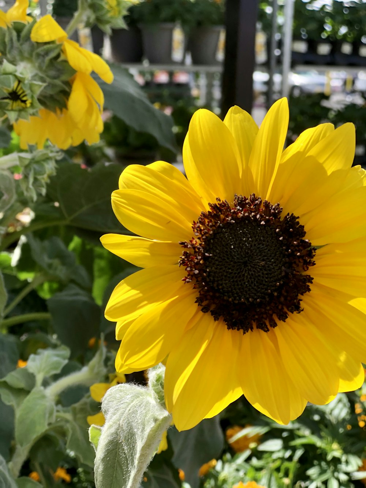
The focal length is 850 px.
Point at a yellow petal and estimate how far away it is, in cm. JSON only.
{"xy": [203, 373], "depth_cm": 40.2}
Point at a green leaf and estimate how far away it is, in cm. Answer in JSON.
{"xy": [80, 199], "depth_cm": 65.3}
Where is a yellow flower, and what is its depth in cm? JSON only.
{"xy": [78, 99], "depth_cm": 50.1}
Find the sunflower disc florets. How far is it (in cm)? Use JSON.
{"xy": [248, 262], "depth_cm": 42.1}
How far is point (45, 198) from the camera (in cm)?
68.1
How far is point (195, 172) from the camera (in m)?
0.413
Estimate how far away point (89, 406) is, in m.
0.511
